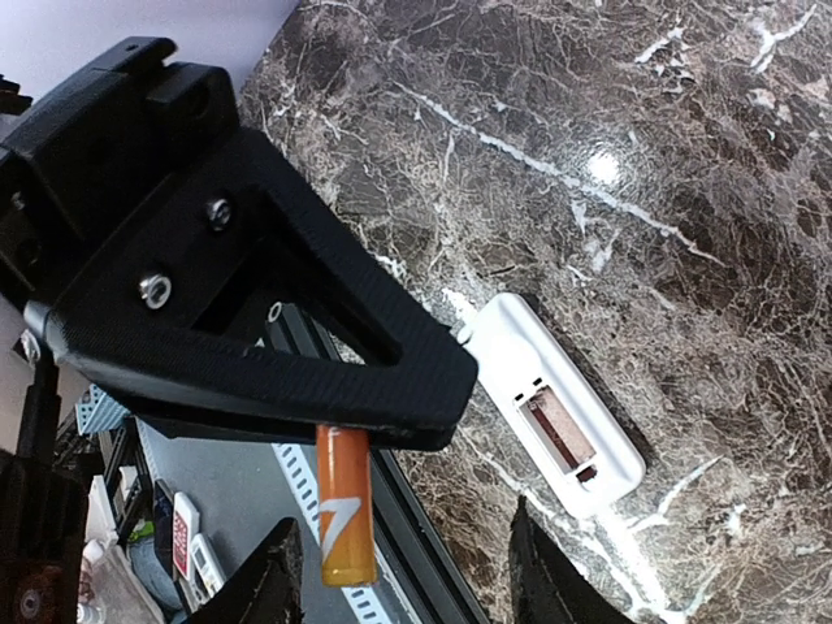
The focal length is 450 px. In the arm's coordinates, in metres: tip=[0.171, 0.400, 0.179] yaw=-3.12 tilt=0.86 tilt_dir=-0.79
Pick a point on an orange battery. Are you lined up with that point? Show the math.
Orange battery: at (347, 545)
Where the gripper would land if lowered straight down: (405, 539)
Error right in the image ≈ 0.007 m (measured in the arm's xy plane; from this camera angle, the point appears left of the landing spot)
Error up in the image ≈ 0.008 m
Image right, in the arm's axes = (cos(yaw), sin(yaw)) = (cos(-3.12), sin(-3.12)) = (-1.000, -0.022)
Image up, in the arm's axes = (-sin(yaw), cos(yaw)) = (0.022, -1.000)
Move = error right × image right + error up × image up = 0.007 × (-1.000, -0.022) + 0.008 × (0.022, -1.000) = (-0.007, -0.008) m
New position = tip + move = (0.171, 0.400) + (-0.007, -0.008) = (0.164, 0.392) m
Distance to move = √((-0.007)² + (-0.008)²) = 0.011 m
Lined up (within 0.02 m)? 0.011 < 0.02, so yes
